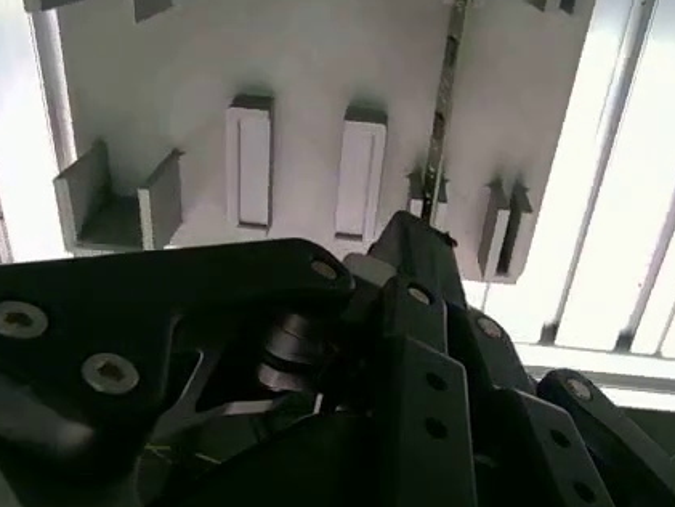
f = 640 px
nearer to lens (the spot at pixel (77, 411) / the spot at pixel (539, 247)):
the spot at pixel (77, 411)
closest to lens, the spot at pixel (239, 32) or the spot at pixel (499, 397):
the spot at pixel (499, 397)
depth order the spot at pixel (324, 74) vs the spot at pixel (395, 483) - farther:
the spot at pixel (324, 74)
